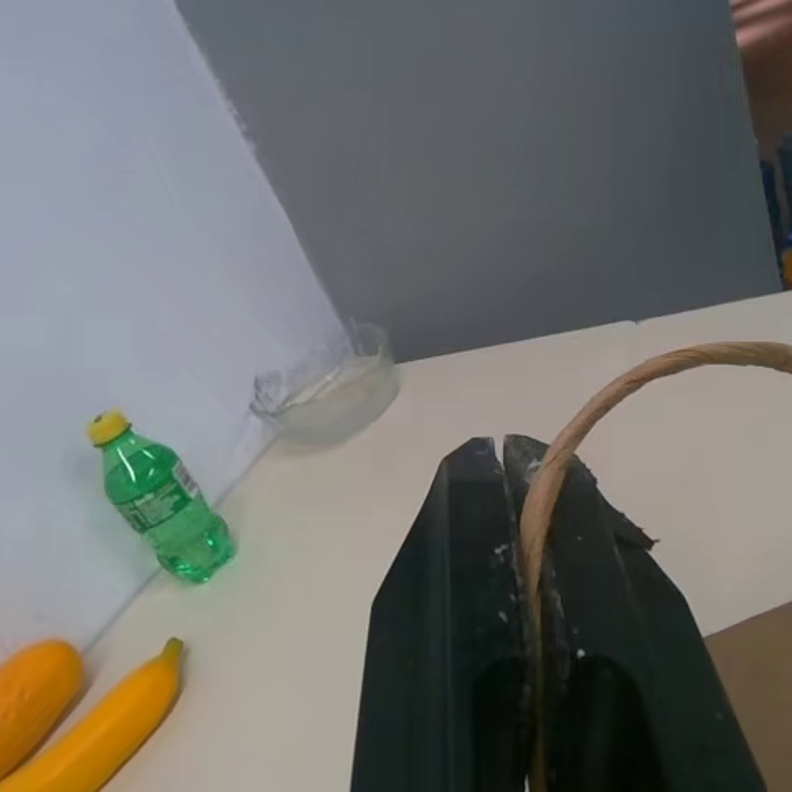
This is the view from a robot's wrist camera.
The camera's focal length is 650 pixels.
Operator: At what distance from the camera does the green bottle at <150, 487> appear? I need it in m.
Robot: 0.511 m
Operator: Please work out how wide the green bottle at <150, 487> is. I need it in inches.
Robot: 2.3 in
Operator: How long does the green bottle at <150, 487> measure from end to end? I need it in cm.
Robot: 16.3 cm
